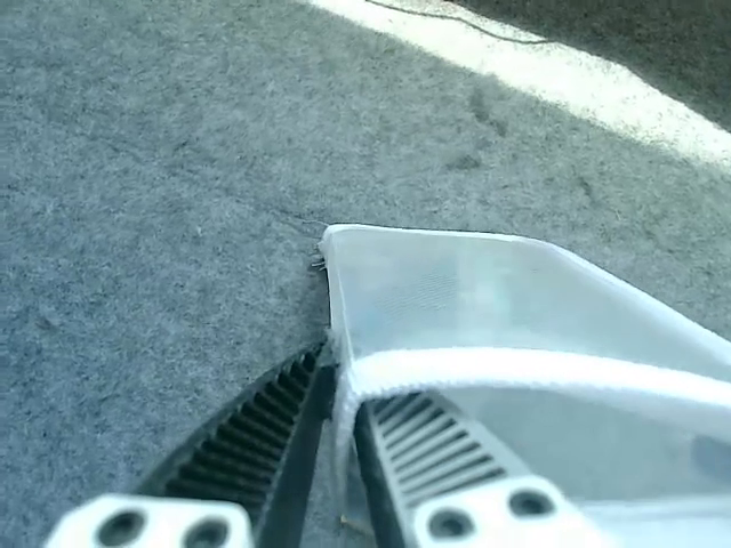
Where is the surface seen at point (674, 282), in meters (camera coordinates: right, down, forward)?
(0.179, 0.004, 0.303)

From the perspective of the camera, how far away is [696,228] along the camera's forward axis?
317 millimetres

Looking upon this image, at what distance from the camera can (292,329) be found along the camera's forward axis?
28.0 cm

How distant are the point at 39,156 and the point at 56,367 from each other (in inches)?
5.16

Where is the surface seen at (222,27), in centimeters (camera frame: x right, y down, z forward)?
(-10.0, -16.9, 35.5)

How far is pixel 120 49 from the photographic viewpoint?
343 millimetres

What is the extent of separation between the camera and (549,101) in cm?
34.7

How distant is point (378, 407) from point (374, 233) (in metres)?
0.198

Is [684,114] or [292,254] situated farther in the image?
[684,114]

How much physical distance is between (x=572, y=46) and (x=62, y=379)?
0.384 meters

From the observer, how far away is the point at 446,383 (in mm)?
102

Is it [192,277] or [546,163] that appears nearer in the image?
[192,277]

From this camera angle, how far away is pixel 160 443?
10.09 inches

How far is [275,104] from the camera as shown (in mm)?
333

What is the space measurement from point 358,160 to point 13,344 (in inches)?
8.48

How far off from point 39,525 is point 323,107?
275mm

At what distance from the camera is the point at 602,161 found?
33.1cm

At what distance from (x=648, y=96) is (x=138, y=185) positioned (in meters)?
0.337

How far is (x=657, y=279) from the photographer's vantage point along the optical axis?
0.303 meters

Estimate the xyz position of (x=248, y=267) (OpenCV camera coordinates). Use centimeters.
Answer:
(-6.8, -0.4, 29.2)

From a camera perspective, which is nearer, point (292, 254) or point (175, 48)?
point (292, 254)
